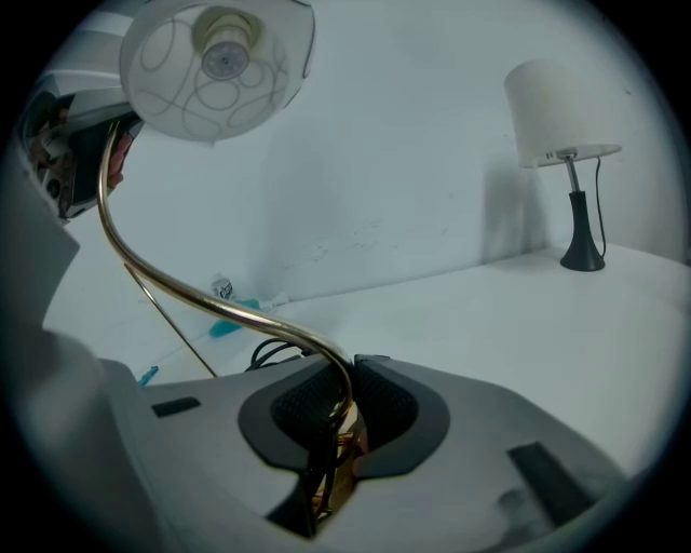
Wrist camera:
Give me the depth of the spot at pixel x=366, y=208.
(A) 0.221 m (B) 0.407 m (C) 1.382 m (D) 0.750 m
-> B
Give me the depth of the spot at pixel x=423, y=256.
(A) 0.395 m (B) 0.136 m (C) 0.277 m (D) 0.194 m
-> A
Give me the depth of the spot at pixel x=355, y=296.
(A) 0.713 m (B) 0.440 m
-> B
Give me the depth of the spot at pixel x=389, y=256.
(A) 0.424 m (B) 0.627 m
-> A
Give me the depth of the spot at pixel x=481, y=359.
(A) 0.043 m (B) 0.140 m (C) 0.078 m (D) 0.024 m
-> B
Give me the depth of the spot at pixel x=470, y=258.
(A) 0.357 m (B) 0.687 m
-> A
